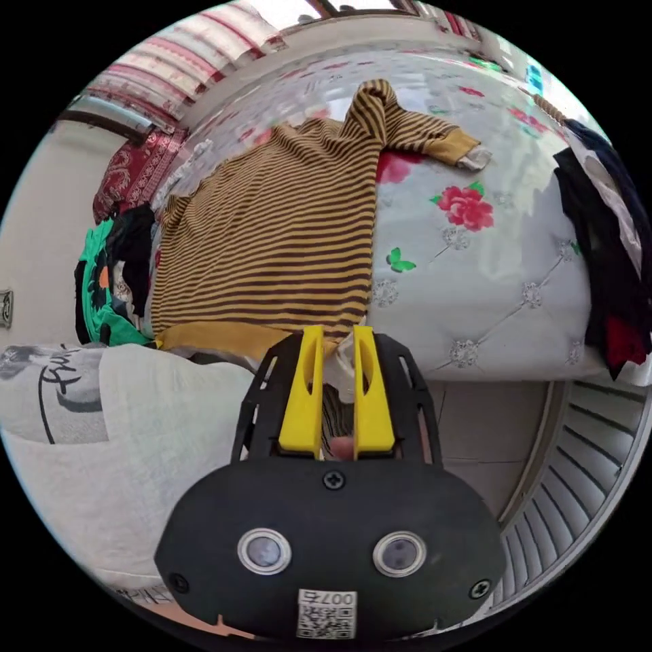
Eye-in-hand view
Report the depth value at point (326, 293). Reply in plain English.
By my estimate, point (326, 293) is 22.8 cm from the camera.
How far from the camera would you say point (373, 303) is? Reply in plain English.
Point (373, 303) sits 21.2 cm from the camera.
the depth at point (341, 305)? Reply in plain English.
The camera sees point (341, 305) at a depth of 21.8 cm.
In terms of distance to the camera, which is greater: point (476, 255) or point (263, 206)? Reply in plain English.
In terms of distance to the camera, between point (476, 255) and point (263, 206) the larger belongs to point (263, 206).
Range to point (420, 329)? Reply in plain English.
By my estimate, point (420, 329) is 19.3 cm from the camera.
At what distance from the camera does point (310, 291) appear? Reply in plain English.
Looking through the camera, point (310, 291) is about 23.9 cm away.
